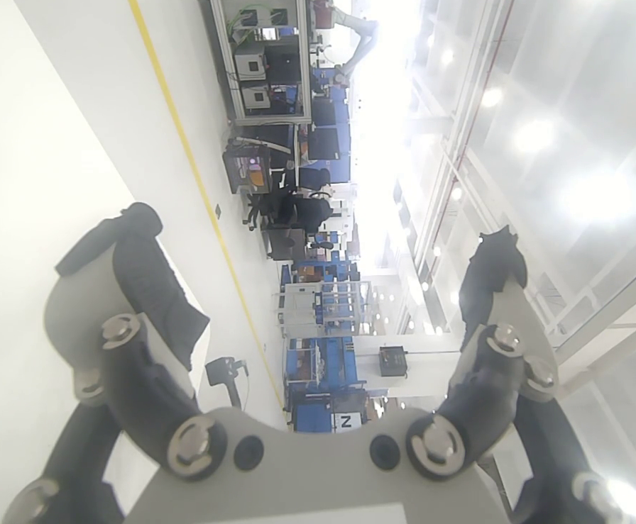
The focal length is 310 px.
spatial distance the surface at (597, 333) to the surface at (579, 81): 3.2 meters
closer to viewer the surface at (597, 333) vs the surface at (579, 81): The surface at (579, 81)
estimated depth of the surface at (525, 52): 4.1 meters
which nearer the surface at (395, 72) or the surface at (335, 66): The surface at (335, 66)
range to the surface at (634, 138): 3.1 meters
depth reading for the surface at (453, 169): 5.9 meters
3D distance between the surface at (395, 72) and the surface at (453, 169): 2.1 meters
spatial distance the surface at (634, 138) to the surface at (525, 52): 2.0 meters
